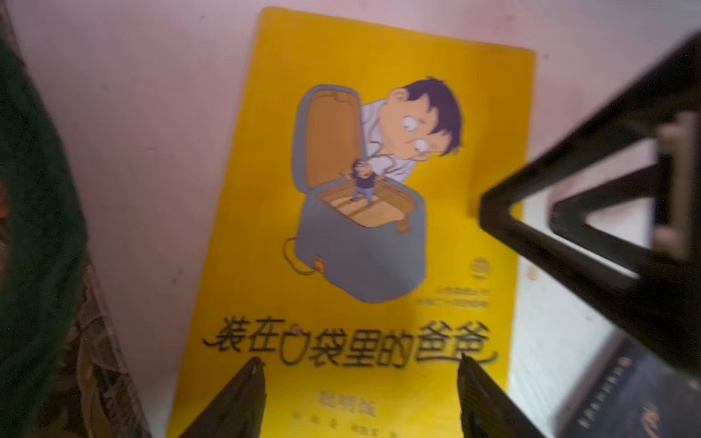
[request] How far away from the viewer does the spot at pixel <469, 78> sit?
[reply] 14.5 centimeters
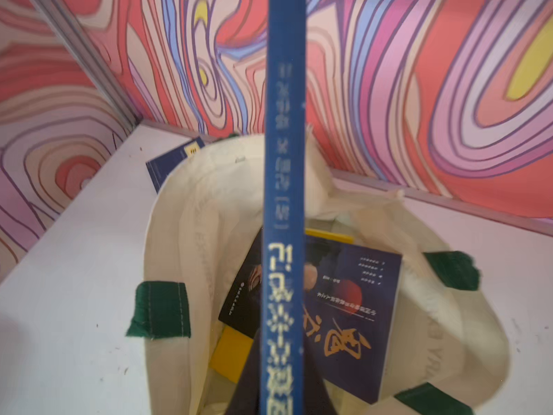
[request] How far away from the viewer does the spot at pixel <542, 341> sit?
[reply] 30.9 centimeters
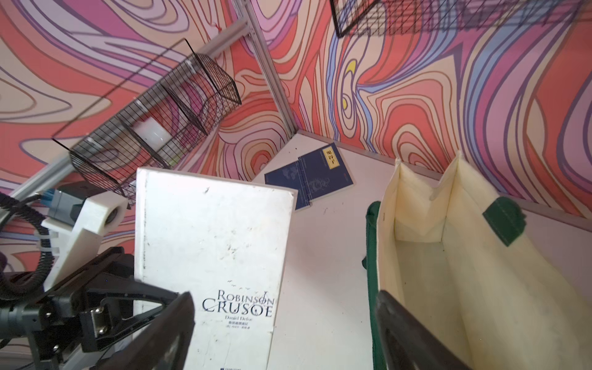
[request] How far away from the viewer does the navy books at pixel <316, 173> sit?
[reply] 64.6 centimeters
